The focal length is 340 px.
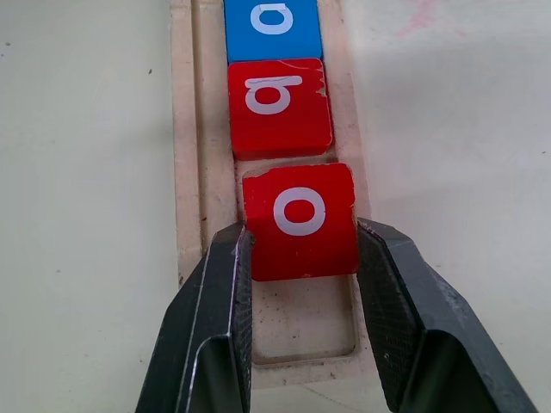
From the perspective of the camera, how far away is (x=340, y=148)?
0.11 meters

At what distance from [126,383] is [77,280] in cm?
3.5

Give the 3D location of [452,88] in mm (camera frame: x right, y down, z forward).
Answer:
(64, -42, 119)

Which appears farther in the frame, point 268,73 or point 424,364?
point 268,73

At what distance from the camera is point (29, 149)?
113 mm

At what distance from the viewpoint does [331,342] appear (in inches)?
3.92

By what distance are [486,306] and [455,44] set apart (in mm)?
92

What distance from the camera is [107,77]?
0.12 m

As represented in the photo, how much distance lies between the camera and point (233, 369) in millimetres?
62

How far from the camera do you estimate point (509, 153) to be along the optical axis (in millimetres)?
114

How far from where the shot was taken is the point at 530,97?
0.390ft

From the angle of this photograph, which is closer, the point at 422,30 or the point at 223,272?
the point at 223,272

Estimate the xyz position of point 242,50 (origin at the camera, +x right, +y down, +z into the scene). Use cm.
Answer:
(-1.0, -5.2, 11.2)

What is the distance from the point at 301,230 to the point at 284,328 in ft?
0.10

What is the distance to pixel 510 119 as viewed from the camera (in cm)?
11.7

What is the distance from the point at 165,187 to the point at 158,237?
0.055 feet

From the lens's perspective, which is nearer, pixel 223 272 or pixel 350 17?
pixel 223 272

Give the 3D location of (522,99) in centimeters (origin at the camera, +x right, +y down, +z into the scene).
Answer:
(8.9, -3.8, 11.9)

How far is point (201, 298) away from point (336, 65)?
9.0cm

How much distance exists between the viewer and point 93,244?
10.7cm

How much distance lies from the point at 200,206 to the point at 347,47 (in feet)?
0.25
